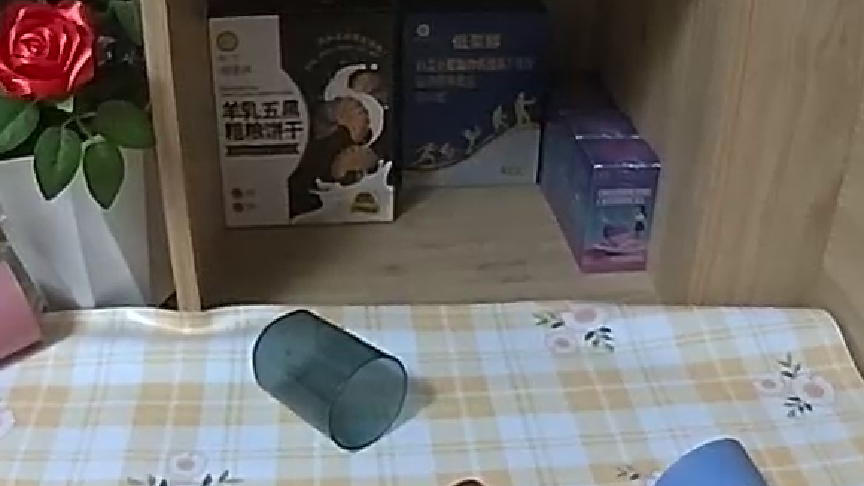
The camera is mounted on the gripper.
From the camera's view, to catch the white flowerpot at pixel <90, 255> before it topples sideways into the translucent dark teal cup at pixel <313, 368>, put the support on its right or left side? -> right
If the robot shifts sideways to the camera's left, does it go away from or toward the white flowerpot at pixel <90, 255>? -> toward
